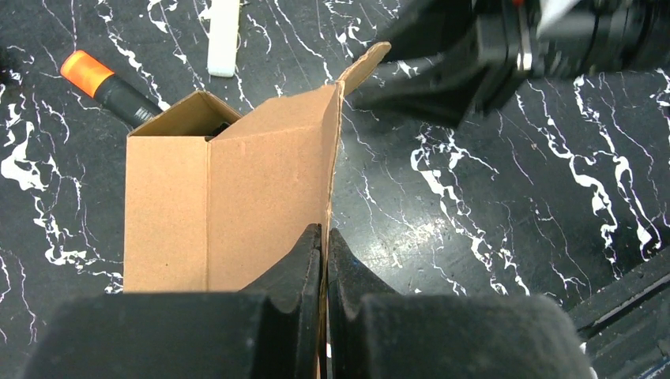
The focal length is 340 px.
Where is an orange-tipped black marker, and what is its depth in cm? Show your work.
Pixel: (84, 71)
Edge pixels: (100, 103), (119, 78)
Span in the image = sqrt((119 - 100)^2 + (103 - 78)^2) = 31 px
True span ≈ 2.6 cm
Distance from the camera = focal length * true span / span in the image = 340 * 2.6 / 31 = 28.5 cm
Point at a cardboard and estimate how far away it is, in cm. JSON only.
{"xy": [229, 193], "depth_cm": 20.3}
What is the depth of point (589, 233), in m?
0.346
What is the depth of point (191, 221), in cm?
21.3
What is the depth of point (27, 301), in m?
0.278
